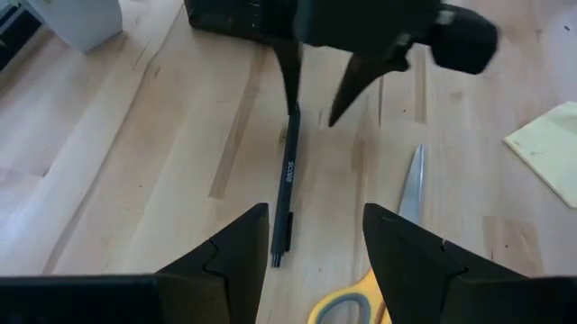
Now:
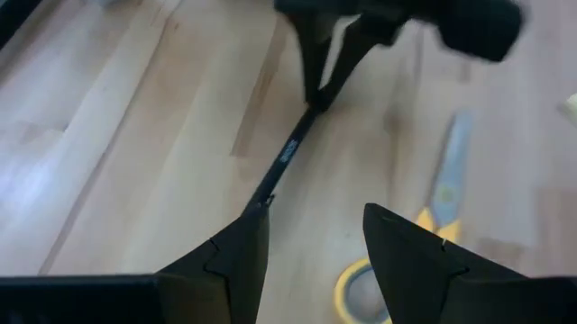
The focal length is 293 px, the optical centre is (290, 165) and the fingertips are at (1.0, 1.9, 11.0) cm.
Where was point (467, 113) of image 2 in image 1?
[425, 148]
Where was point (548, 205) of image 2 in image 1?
[496, 232]
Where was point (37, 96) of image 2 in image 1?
[17, 141]
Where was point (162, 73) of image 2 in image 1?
[142, 119]
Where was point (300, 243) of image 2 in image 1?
[276, 280]
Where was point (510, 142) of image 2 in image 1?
[463, 175]
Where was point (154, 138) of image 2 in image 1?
[135, 182]
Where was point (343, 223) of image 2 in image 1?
[316, 258]
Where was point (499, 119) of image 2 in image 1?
[453, 153]
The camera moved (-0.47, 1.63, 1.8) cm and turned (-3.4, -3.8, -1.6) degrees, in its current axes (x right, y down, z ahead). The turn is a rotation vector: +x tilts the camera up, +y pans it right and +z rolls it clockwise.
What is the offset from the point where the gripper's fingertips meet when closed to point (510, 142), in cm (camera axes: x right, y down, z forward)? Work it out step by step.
Same point in image 1: (463, 175)
Lens distortion: small
With the camera's turn undone = (463, 175) rotated by (3.4, 3.8, 1.6) degrees = (490, 163)
Disparity in y = 163 - 142 = 21 px
Pixels from centre = 163 - 165 = -2 px
Depth = (focal length * move down - pixels from centre * move ahead) / disparity = (293 * 1.63 - (-2) * 1.8) / 21 = (477.59 - (-3.6)) / 21 = 481.19 / 21 = 22.9 cm
Right of the camera ≈ 17.4 cm
Down from the camera ≈ -1.8 cm
Offset = (right, down, depth) - fingertips = (17.4, -1.8, 22.9) - (1.0, 1.9, 11.0) = (16.4, -3.7, 11.9) cm
Between the fingers? no
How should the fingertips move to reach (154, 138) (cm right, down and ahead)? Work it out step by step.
Same point in image 1: (135, 182)
Lens distortion: small
With the camera's turn undone = (135, 182) rotated by (3.4, 3.8, 1.6) degrees = (159, 160)
Disparity in y = 160 - 138 = 22 px
Pixels from centre = 160 - 165 = -5 px
Depth = (focal length * move down - pixels from centre * move ahead) / disparity = (293 * 1.63 - (-5) * 1.8) / 22 = (477.59 - (-9)) / 22 = 486.59 / 22 = 22.1 cm
Right of the camera = (x - centre x) * depth / focal length = (154 - 290) * 22.1 / 293 = -10.3 cm
Down from the camera = (y - centre y) * depth / focal length = (138 - 165) * 22.1 / 293 = -2.0 cm
Offset = (right, down, depth) - fingertips = (-10.3, -2.0, 22.1) - (1.0, 1.9, 11.0) = (-11.3, -3.9, 11.1) cm
Between the fingers? no
